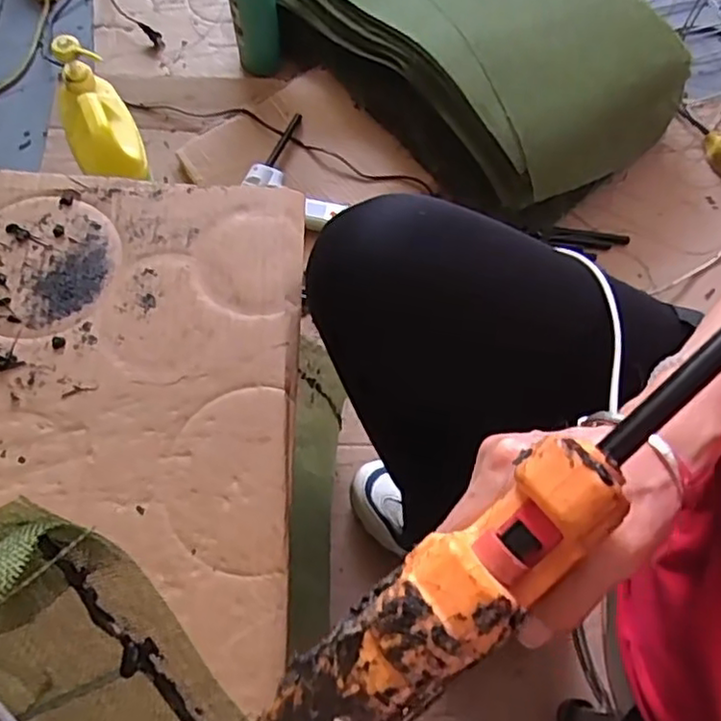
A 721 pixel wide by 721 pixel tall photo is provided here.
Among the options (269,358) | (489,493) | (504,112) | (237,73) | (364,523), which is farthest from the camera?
(237,73)

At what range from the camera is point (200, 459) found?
0.436m

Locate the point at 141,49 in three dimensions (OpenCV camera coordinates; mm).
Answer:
(-344, -489, 1003)

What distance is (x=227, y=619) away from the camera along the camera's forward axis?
0.405 metres

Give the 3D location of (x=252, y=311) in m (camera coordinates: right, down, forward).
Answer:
(-0.078, -0.035, 0.471)

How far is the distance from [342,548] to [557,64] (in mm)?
661

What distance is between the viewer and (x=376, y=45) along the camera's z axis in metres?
0.860

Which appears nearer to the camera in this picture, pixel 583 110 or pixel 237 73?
pixel 583 110

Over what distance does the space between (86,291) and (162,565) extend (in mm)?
201

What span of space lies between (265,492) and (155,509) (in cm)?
7.1

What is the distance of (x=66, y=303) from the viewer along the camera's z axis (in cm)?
46.8

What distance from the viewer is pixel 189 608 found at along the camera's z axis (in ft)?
1.331

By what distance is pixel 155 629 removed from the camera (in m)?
0.253

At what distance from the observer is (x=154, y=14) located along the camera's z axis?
1.032 metres

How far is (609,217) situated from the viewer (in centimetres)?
92.0

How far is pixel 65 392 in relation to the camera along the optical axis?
0.446 metres

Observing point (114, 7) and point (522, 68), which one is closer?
point (522, 68)

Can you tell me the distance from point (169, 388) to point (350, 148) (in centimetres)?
57.5

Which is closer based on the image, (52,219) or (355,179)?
(52,219)

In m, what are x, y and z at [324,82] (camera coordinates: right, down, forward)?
(-0.053, -0.412, 0.949)

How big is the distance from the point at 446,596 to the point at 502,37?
0.799 m

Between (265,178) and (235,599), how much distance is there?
24.03 inches

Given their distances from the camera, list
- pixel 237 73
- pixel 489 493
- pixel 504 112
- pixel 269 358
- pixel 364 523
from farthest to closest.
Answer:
pixel 237 73 → pixel 504 112 → pixel 364 523 → pixel 269 358 → pixel 489 493
